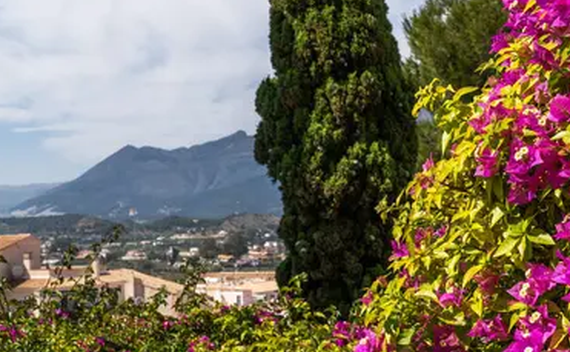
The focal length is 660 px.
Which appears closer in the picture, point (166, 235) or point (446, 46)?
point (446, 46)

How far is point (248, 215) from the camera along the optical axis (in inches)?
769

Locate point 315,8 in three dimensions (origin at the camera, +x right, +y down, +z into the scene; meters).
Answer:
(0.26, -1.45, 5.74)

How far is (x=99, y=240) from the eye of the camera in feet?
16.1

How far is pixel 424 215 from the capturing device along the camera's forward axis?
1908mm

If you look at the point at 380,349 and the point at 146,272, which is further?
the point at 146,272

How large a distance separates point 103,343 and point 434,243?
10.3ft

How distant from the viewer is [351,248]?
558 cm

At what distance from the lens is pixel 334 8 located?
5689 millimetres

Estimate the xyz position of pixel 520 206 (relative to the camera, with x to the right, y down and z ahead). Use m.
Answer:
(0.55, 0.07, 1.58)

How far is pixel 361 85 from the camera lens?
218 inches

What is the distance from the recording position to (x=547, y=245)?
1.51 metres

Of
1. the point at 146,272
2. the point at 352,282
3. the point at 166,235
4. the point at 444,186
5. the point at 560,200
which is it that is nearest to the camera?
the point at 560,200

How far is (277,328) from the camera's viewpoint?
14.9 feet

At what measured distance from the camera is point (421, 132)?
986 centimetres

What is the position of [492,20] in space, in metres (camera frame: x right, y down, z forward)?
(3.20, -2.40, 10.36)

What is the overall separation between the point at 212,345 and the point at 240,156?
5272 cm

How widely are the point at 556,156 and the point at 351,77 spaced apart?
421cm

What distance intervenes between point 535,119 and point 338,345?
2.23 m

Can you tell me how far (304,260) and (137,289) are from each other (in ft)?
9.40

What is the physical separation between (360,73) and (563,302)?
4.33 meters

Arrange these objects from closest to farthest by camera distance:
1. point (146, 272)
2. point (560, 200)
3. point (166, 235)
point (560, 200) → point (146, 272) → point (166, 235)

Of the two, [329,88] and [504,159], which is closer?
[504,159]
